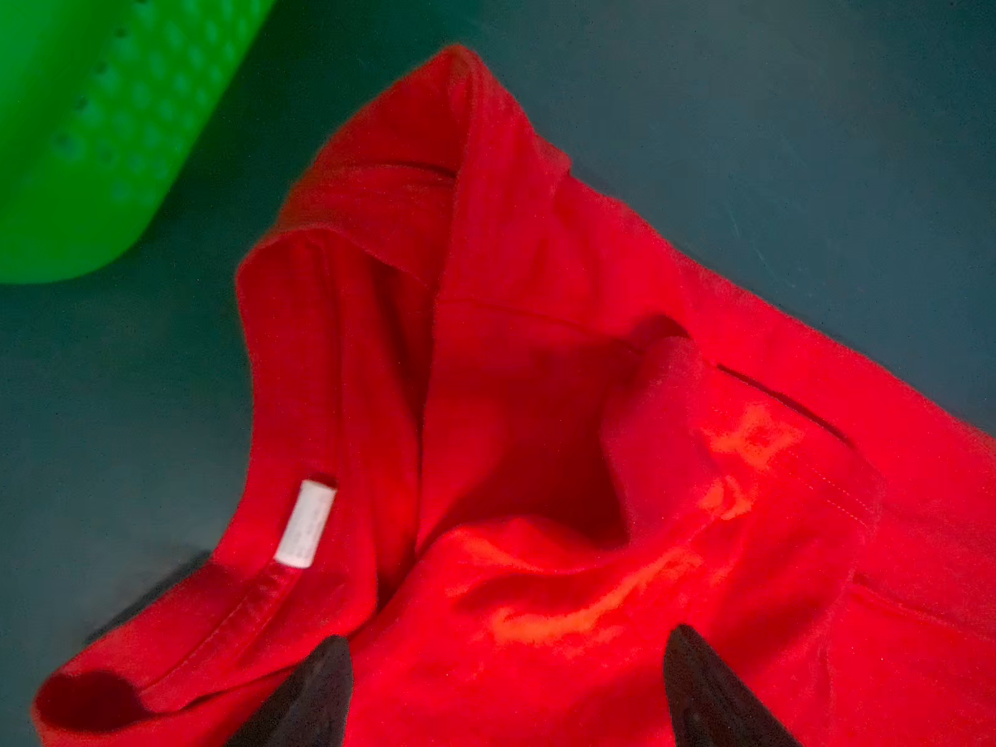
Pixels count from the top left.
Question: Tell me whether the green perforated basket at pixel 83,97 is left or right of the cloth at pixel 610,460 in the image.
Answer: left

Question: in the frame, does the small white neck label sit left or right of the green perforated basket at pixel 83,97?
Answer: right

Question: In this photo, which way must the small white neck label travel vertically to reach the green perforated basket at pixel 83,97: up or down?
Answer: up

Question: Is the cloth at pixel 610,460 closer to the camera or farther from it than the green perforated basket at pixel 83,97?
Answer: farther

Question: Hey, in this wrist-cam shot, is the green perforated basket at pixel 83,97 down or up from the cloth at pixel 610,460?
Answer: up

Question: Look at the green perforated basket at pixel 83,97. Is the small white neck label closer to the camera than that, or farther?
Answer: farther

